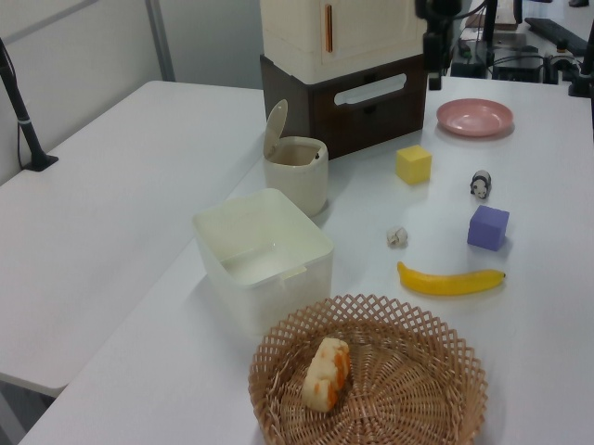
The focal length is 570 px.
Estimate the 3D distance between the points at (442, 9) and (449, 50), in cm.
12.5
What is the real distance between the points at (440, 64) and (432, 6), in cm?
9.1
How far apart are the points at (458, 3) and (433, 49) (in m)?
0.081
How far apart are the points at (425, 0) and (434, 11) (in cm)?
2.3
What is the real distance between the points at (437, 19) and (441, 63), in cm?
6.8
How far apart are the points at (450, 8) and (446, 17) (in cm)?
1.3
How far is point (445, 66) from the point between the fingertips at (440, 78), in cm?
4.2
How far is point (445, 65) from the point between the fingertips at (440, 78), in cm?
4.3
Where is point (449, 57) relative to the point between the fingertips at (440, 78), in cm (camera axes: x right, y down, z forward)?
2.0, -4.0, 1.5
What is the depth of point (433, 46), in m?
0.894
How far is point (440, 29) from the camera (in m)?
0.904
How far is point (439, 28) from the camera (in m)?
0.903
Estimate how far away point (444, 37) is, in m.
0.922
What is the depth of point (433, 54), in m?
0.899
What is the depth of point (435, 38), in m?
0.885
